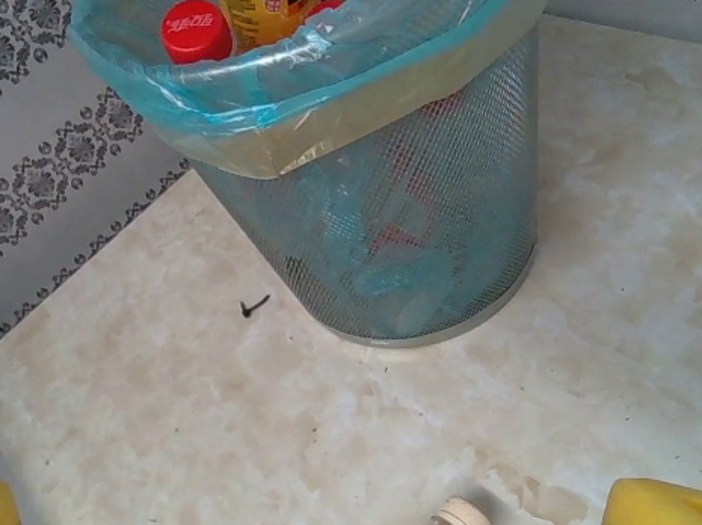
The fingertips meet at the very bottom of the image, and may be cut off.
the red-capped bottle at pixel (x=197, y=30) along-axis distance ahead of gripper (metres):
0.222
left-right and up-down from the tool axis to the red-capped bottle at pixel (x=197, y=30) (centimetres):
4.9 left, 6.0 up
